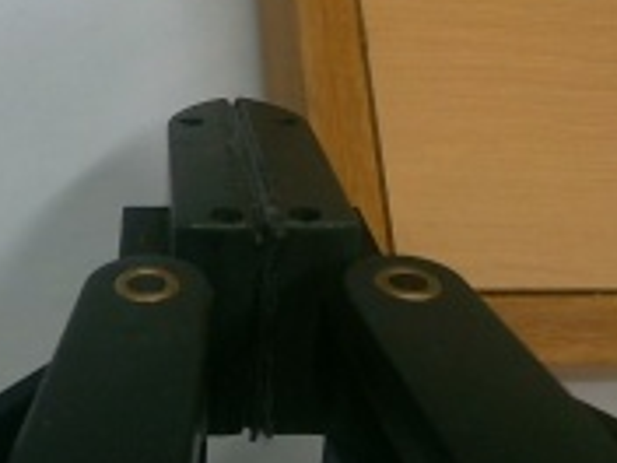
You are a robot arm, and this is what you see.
Give the depth of the surface at 559,117 relative to the camera. No need to be exact. 12 cm
How far back from the lens is the surface at 341,163? No need to be exact. 10 cm
Say the depth of the surface at 145,166. No need to be exact. 11 cm
